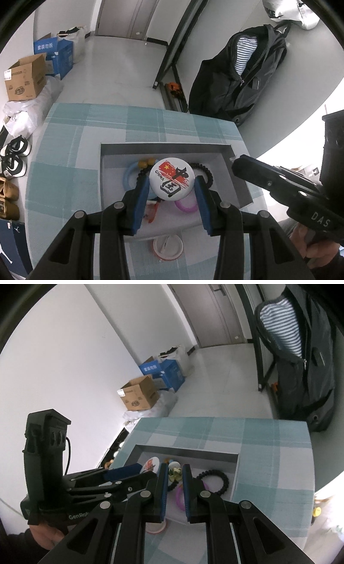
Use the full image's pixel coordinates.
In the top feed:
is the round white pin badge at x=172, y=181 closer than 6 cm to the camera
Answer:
No
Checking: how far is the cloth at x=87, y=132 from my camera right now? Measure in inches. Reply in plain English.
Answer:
Looking through the camera, the cloth at x=87, y=132 is about 7.4 in away.
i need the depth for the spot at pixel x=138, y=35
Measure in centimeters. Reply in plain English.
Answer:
Looking through the camera, the spot at pixel x=138, y=35 is about 164.2 cm away.
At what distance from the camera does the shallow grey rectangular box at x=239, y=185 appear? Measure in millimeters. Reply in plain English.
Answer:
The z-distance from the camera to the shallow grey rectangular box at x=239, y=185 is 171 mm.
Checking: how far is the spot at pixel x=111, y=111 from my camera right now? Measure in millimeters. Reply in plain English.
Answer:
The estimated depth of the spot at pixel x=111, y=111 from the camera is 229 mm.
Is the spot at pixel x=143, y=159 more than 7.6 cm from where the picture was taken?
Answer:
Yes
